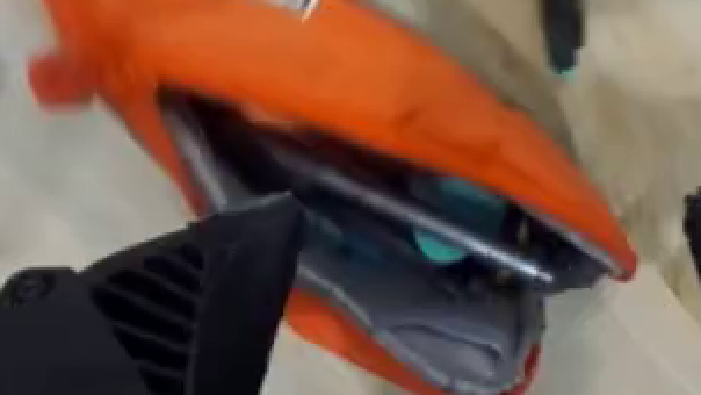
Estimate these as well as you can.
**Looking at this photo, what's the depth of the point at (474, 80)?**
30.5 centimetres.

**which of the point at (142, 196) and the point at (579, 214) does the camera see from farther away**
The point at (142, 196).

**Which is closer: the point at (697, 121), the point at (170, 17)?**
The point at (170, 17).

**The point at (456, 268) is how far from the camera?**
34.9 centimetres.

**distance camera the point at (539, 36)**
34.7 centimetres.

**How far are the point at (474, 80) and the point at (456, 268) from each other?**
8.4 centimetres.

